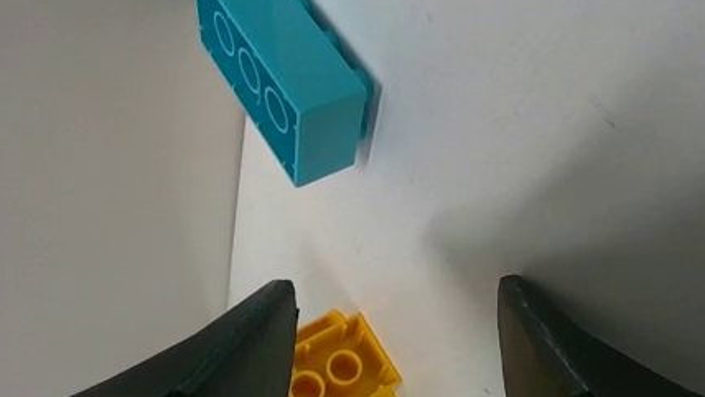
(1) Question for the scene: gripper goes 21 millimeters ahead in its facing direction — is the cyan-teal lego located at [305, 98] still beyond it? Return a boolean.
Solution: true
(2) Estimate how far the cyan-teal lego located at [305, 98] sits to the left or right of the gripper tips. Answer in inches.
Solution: 0.9 inches to the left
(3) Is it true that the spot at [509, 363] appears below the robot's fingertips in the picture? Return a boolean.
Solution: true
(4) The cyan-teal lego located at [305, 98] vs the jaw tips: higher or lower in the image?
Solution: higher
